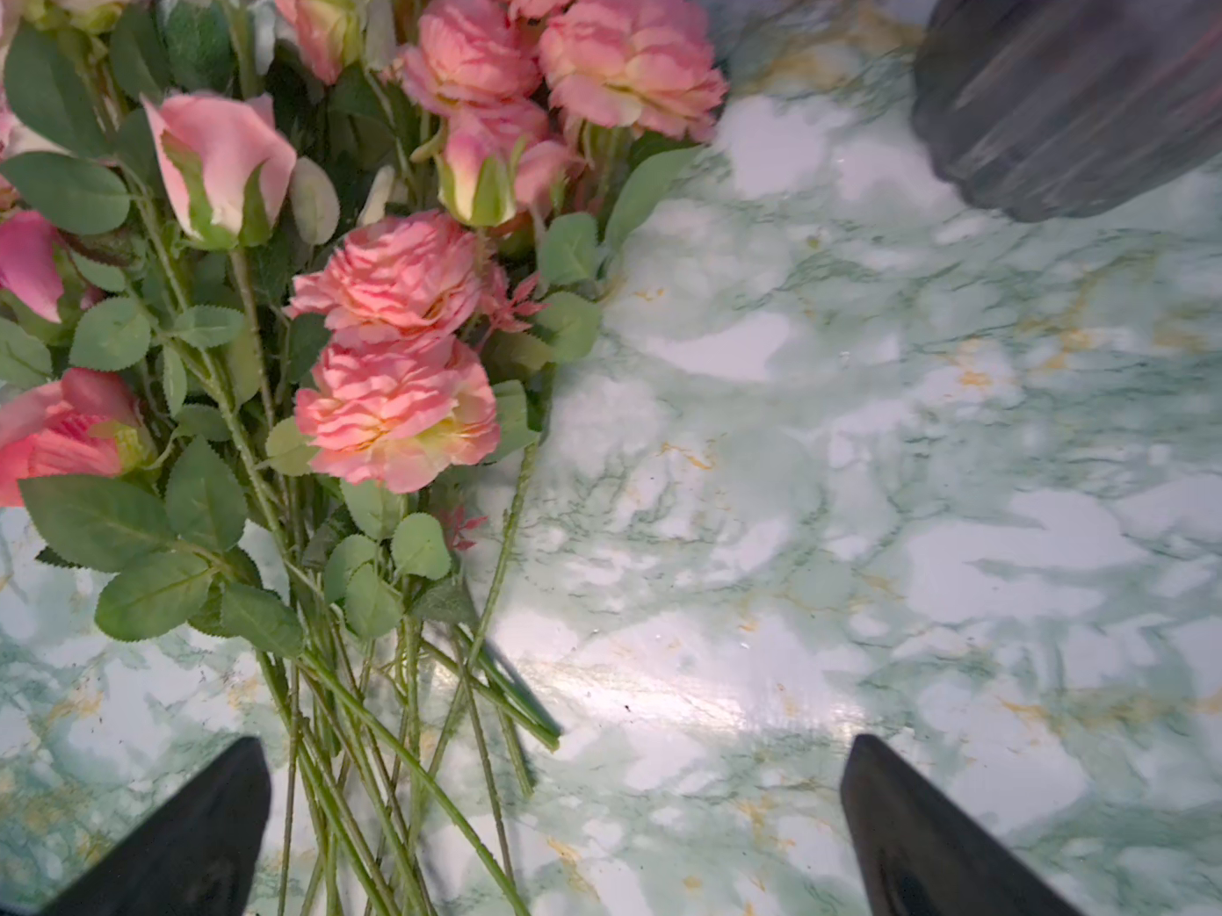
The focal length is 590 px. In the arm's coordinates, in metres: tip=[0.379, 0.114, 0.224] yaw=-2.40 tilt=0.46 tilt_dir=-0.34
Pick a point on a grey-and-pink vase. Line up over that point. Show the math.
Grey-and-pink vase: pixel (1124, 65)
Going straight down, the gripper lands at: (637, 514)
Offset right in the picture ≈ 0.138 m
Offset up in the picture ≈ 0.142 m
Picture right, in the arm's axes = (cos(yaw), sin(yaw)) = (cos(-2.40), sin(-2.40)) = (-0.737, -0.675)
Picture up, in the arm's axes = (-sin(yaw), cos(yaw)) = (0.675, -0.737)
Move = offset right · picture right + offset up · picture up = 0.138 · (-0.737, -0.675) + 0.142 · (0.675, -0.737) = (-0.006, -0.198) m
New position = tip + move = (0.379, 0.114) + (-0.006, -0.198) = (0.373, -0.084) m
Distance to move = √((-0.006)² + (-0.198)²) = 0.198 m
Lined up already (within 0.02 m)? 0.198 ≥ 0.02, so no
